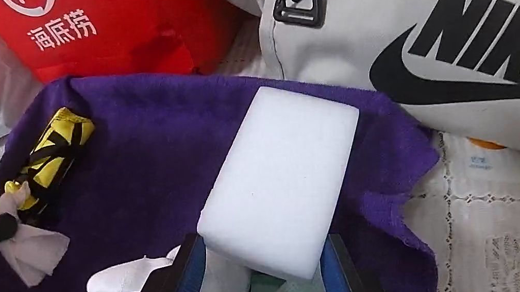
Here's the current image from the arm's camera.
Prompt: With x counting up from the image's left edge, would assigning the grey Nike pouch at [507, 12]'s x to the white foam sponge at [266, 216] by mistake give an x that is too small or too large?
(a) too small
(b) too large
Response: b

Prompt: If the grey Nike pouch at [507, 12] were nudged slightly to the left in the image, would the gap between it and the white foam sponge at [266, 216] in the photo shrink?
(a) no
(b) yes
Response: b

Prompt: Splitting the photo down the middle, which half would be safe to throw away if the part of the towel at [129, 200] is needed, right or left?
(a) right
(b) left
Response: a

